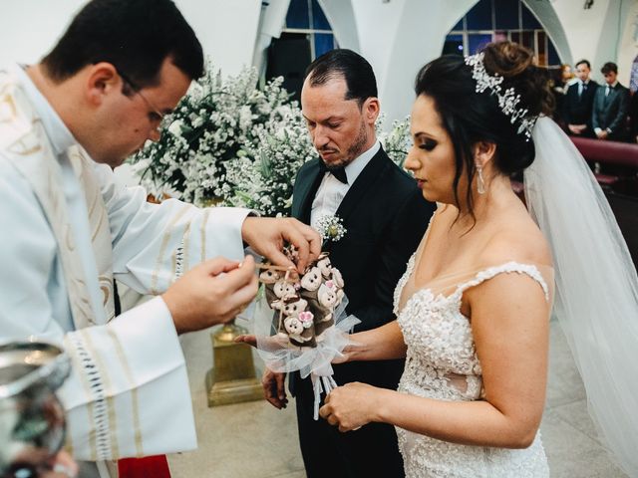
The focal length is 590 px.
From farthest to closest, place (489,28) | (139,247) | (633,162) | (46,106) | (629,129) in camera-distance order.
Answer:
(489,28)
(629,129)
(633,162)
(139,247)
(46,106)

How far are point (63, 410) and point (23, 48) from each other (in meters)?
7.11

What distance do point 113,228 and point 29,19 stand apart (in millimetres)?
5957

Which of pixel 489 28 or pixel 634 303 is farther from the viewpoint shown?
pixel 489 28

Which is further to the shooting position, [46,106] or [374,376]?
[374,376]

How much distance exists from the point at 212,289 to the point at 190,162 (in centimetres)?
256

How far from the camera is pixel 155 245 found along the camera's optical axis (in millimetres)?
1872

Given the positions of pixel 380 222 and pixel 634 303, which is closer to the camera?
pixel 634 303

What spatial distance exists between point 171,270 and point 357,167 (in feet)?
3.07

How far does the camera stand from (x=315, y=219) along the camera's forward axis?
239cm

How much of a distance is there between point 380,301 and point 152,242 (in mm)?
886

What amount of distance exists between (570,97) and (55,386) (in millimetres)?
11962

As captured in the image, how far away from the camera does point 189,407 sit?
1272mm

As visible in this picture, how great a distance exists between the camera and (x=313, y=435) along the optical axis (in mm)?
2467

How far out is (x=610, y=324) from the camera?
6.13ft

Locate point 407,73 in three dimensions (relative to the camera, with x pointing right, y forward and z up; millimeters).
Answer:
(1583, 10539, 2978)

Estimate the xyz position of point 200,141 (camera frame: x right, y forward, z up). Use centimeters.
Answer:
(-73, 361, 60)

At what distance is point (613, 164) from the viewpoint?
28.8 feet

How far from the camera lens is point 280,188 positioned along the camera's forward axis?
2.87 meters

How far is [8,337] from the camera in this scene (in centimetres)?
115

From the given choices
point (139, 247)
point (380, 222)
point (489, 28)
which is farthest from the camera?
point (489, 28)

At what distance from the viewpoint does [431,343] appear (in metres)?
1.63

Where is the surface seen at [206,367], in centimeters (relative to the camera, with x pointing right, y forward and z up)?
(-92, 482, -106)
